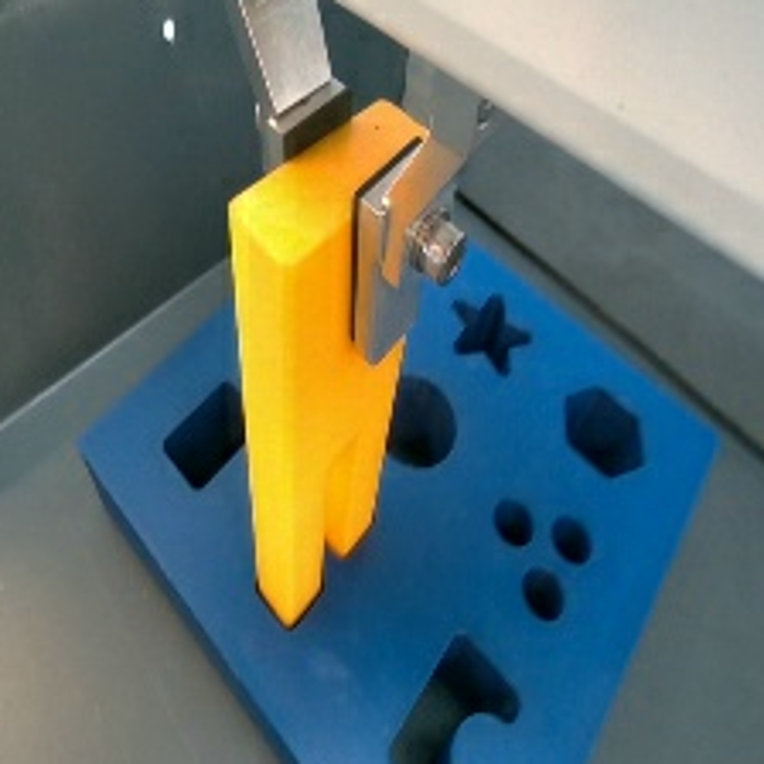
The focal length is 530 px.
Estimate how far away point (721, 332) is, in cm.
33.2
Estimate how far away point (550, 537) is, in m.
0.240
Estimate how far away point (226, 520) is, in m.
0.235
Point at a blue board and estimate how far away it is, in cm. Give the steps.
Location: (465, 663)
Edge pixels: (228, 680), (652, 386)
Apparent size = √((652 - 228)² + (680 - 386)²) = 516 px
True size ≈ 24.2 cm
Depth = focal length × true size / apparent size = 530 × 24.2 / 516 = 24.9 cm
